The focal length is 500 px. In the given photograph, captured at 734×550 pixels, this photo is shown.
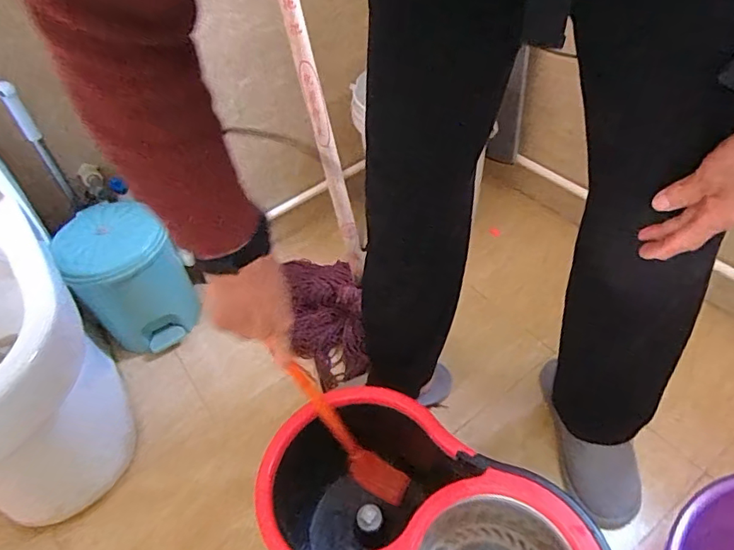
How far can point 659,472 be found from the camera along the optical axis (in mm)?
803

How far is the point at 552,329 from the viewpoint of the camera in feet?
3.28

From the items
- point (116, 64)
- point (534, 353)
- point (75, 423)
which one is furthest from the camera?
point (534, 353)

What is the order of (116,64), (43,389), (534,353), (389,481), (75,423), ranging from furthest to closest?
(534,353), (75,423), (389,481), (43,389), (116,64)

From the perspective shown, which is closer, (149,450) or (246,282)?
(246,282)

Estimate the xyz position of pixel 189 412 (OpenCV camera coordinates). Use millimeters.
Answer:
(-329, 255, 925)

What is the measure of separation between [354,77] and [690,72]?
0.74m

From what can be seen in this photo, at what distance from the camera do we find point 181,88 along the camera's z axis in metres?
0.33

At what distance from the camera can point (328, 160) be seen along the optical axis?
2.820 ft

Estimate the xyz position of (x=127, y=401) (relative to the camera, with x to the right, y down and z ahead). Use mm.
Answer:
(-455, 240, 949)

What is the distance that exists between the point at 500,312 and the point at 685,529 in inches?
19.35

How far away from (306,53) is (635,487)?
0.86 m

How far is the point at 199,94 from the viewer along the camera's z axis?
347 millimetres

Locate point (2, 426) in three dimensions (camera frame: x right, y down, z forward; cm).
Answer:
(-41.8, 17.4, 57.3)

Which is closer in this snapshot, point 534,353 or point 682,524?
point 682,524

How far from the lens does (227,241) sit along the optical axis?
0.42m

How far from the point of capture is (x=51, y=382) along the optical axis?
614mm

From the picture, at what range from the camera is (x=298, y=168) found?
108.8 centimetres

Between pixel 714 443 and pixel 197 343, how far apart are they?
0.96 metres

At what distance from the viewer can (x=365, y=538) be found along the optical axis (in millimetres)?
763

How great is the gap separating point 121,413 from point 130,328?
0.16 m

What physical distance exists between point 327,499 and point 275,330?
1.353ft

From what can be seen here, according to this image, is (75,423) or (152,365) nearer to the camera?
(75,423)
